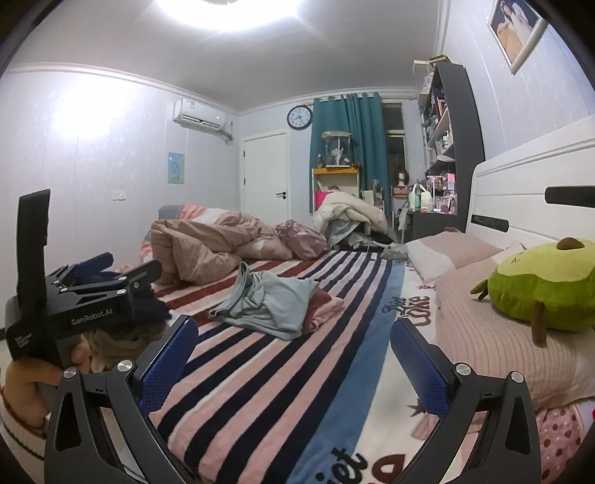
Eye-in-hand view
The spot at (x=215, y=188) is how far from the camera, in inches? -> Approximately 129.0 in
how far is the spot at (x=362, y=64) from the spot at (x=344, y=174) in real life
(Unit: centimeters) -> Approximately 155.1 cm
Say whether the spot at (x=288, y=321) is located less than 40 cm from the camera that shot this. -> No
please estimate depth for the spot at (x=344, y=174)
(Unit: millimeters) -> Approximately 2894 mm
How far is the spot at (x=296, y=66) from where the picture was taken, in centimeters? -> Approximately 217.8 cm
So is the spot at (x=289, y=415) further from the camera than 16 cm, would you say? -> Yes
